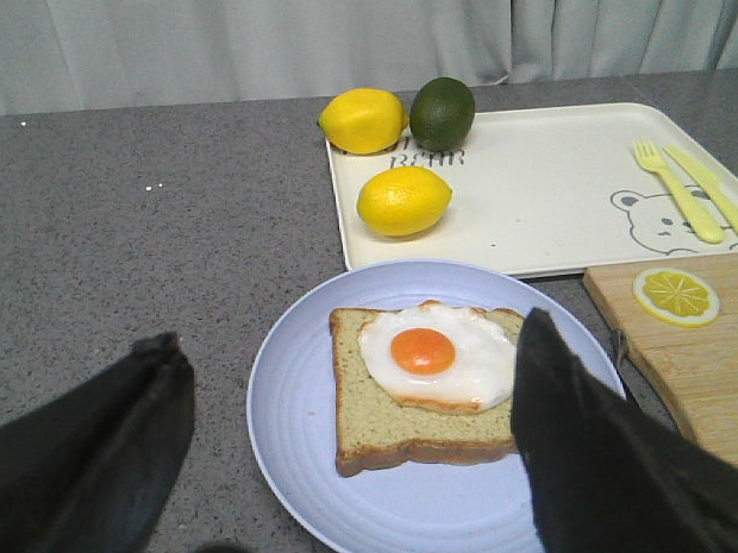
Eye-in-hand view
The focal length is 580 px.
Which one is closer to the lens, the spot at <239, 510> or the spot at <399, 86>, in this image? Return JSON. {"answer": "spot at <239, 510>"}
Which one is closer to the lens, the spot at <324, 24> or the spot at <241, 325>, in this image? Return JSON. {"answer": "spot at <241, 325>"}
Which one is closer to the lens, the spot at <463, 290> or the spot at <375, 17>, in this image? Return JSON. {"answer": "spot at <463, 290>"}
